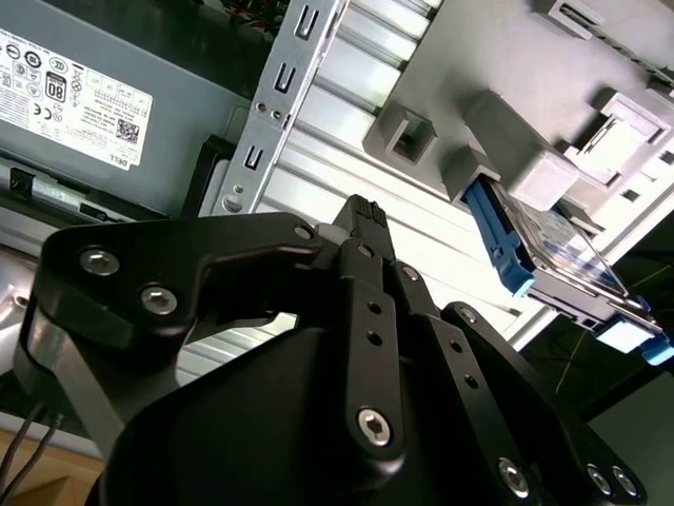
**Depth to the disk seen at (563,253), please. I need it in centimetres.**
approximately 26.7 centimetres

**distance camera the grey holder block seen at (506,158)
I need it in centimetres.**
approximately 24.0 centimetres

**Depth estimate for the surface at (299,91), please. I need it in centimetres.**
approximately 16.9 centimetres

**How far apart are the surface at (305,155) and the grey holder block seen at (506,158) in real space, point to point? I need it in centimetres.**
approximately 18.1 centimetres

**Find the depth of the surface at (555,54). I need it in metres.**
approximately 0.306 metres

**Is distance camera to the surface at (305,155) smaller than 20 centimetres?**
nope

